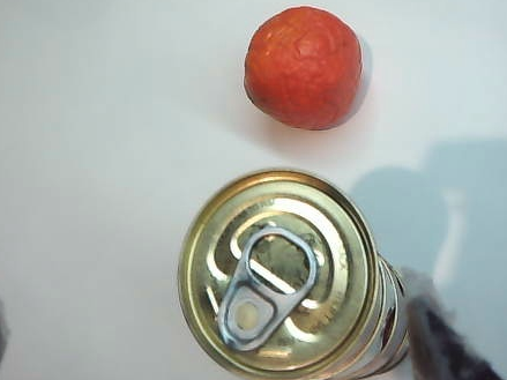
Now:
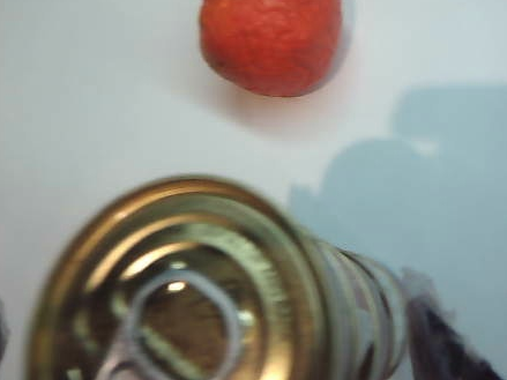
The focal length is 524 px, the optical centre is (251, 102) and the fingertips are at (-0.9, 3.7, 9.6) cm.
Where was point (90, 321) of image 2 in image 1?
[216, 258]
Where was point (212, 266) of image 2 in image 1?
[295, 226]
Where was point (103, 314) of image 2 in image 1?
[224, 254]
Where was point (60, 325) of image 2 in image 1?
[199, 258]
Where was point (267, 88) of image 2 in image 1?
[300, 121]
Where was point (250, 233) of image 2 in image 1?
[319, 206]
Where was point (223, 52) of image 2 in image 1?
[266, 91]
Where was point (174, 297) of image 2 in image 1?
[271, 244]
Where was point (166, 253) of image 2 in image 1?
[265, 217]
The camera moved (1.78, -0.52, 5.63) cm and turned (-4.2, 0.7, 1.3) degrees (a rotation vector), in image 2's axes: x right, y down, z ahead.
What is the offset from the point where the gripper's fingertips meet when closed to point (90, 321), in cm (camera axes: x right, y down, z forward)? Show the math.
In image 1: (216, 258)
Lens distortion: small
Corrected for the turn = (216, 258) rotated by (4.2, -0.7, -1.3) degrees = (213, 218)
Disparity in x = 213 - 90 = 123 px
Pixels from centre = 213 - 251 = -38 px
Depth = (focal length * move right - pixels from centre * move ahead) / disparity = (524 * 1.78 - (-38) * 5.63) / 123 = (932.72 - (-213.94)) / 123 = 1146.66 / 123 = 9.3 cm
Right of the camera = (x - centre x) * depth / focal length = (90 - 251) * 9.3 / 524 = -2.9 cm
Down from the camera = (y - centre y) * depth / focal length = (321 - 102) * 9.3 / 524 = 3.9 cm
Offset = (right, down, depth) - fingertips = (-2.9, 3.9, 9.3) - (-0.9, 3.7, 9.6) = (-2.0, 0.2, -0.3) cm
Is that point where the fingertips would close? yes
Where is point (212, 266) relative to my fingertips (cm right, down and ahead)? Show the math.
In image 1: (295, 226)
Lens distortion: small
Corrected for the turn = (295, 226) rotated by (4.2, -0.7, -1.3) degrees = (290, 185)
Disparity in y = 185 - 266 = -81 px
Pixels from centre = 185 - 102 = 83 px
Depth = (focal length * move down - pixels from centre * move ahead) / disparity = (524 * (-0.52) - 83 * 5.63) / (-81) = (-272.48 - 467.29) / (-81) = -739.77 / (-81) = 9.1 cm
Right of the camera = (x - centre x) * depth / focal length = (212 - 251) * 9.1 / 524 = -0.7 cm
Down from the camera = (y - centre y) * depth / focal length = (266 - 102) * 9.1 / 524 = 2.8 cm
Offset = (right, down, depth) - fingertips = (-0.7, 2.8, 9.1) - (-0.9, 3.7, 9.6) = (0.2, -0.9, -0.5) cm
Is that point where the fingertips would close? yes
